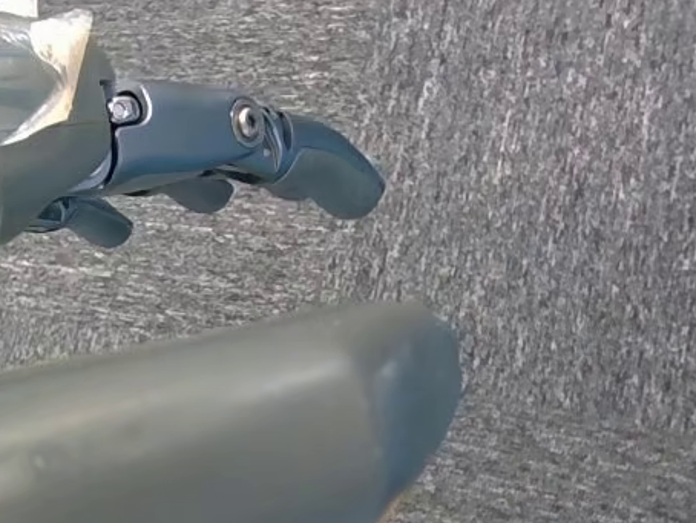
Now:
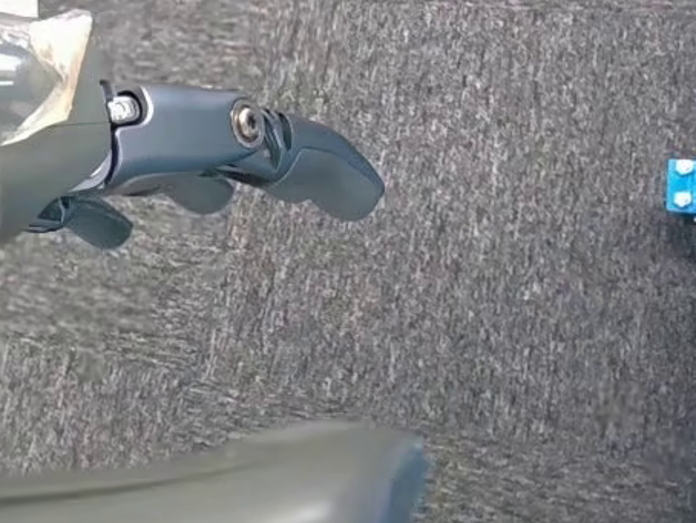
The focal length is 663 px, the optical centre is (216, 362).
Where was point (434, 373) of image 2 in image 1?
[570, 356]
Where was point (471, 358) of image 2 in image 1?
[615, 339]
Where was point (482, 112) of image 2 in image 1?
[630, 55]
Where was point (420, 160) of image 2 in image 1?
[553, 117]
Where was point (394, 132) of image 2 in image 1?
[522, 88]
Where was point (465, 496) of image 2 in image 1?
[606, 494]
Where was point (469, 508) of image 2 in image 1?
[612, 508]
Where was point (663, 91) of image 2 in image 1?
out of view
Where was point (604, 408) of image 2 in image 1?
out of view
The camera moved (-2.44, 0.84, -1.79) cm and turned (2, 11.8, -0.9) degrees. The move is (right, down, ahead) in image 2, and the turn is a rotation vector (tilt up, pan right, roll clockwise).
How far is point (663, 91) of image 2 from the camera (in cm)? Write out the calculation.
Same point in image 1: out of view, so can't triangulate
Depth by eye ~ 57.3 cm
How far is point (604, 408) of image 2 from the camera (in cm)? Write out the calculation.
Same point in image 1: out of view, so can't triangulate
Depth by eye ~ 54.6 cm
